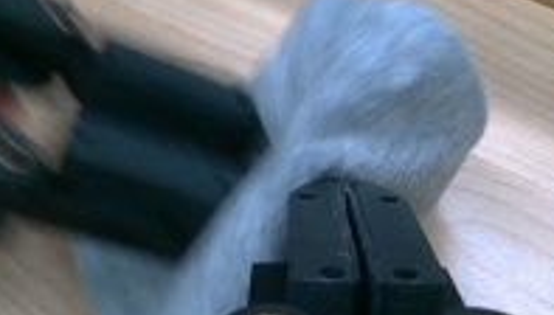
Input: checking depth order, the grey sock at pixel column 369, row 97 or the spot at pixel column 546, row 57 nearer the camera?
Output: The grey sock at pixel column 369, row 97
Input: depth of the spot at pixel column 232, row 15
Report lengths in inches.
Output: 7.8 inches
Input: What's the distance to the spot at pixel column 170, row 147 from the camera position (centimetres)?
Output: 9.9 centimetres
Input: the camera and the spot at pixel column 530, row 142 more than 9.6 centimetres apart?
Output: Yep
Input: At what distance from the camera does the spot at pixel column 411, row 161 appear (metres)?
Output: 0.103 metres
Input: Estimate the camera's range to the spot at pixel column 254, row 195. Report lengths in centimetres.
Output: 9.7 centimetres
